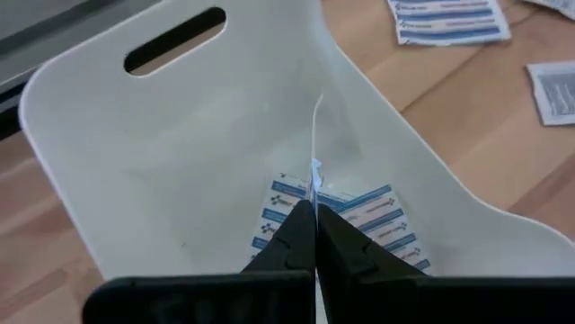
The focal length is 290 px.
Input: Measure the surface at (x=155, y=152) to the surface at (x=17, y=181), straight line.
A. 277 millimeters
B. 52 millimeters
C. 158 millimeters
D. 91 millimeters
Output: D. 91 millimeters
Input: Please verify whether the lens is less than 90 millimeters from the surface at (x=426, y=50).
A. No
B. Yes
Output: A. No
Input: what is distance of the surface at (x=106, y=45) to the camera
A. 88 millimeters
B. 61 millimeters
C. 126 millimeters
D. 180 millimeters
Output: C. 126 millimeters
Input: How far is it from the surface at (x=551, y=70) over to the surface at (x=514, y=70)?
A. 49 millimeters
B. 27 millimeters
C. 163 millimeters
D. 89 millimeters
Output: B. 27 millimeters
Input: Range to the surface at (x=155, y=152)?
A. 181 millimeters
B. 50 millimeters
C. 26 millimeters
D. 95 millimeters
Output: A. 181 millimeters
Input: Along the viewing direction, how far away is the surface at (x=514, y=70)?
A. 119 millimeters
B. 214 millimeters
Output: B. 214 millimeters
